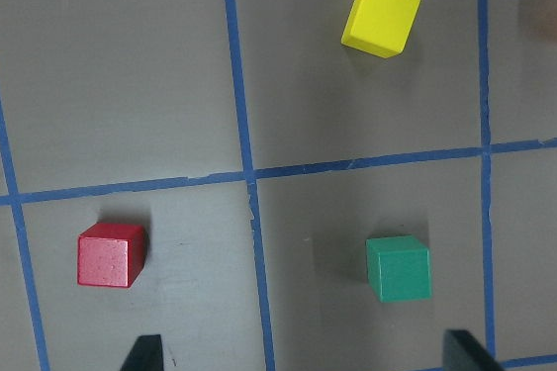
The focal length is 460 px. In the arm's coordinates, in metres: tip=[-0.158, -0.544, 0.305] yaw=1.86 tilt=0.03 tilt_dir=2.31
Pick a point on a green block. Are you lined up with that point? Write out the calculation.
Green block: at (398, 260)
Spot straight below the gripper: (270, 203)
Error right in the image ≈ 0.117 m
Error up in the image ≈ -0.049 m
Image right, in the arm's axes = (cos(yaw), sin(yaw)) = (cos(1.86), sin(1.86)) = (-0.285, 0.958)
Image up, in the arm's axes = (-sin(yaw), cos(yaw)) = (-0.958, -0.285)
Move = error right · image right + error up · image up = 0.117 · (-0.285, 0.958) + (-0.049) · (-0.958, -0.285) = (0.014, 0.126) m
Goal = tip + move = (-0.158, -0.544) + (0.014, 0.126) = (-0.144, -0.418) m
Length of the move = √(0.014² + 0.126²) = 0.127 m
Lined up (within 0.02 m)? 0.127 ≥ 0.02, so no
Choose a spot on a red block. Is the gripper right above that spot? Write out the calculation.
Red block: at (113, 249)
Spot straight below the gripper: (270, 203)
Error right in the image ≈ -0.147 m
Error up in the image ≈ -0.030 m
Image right, in the arm's axes = (cos(yaw), sin(yaw)) = (cos(1.86), sin(1.86)) = (-0.285, 0.958)
Image up, in the arm's axes = (-sin(yaw), cos(yaw)) = (-0.958, -0.285)
Move = error right · image right + error up · image up = -0.147 · (-0.285, 0.958) + (-0.030) · (-0.958, -0.285) = (0.071, -0.132) m
Goal = tip + move = (-0.158, -0.544) + (0.071, -0.132) = (-0.087, -0.676) m
Length of the move = √(0.071² + (-0.132)²) = 0.150 m
Lined up (within 0.02 m)? 0.150 ≥ 0.02, so no
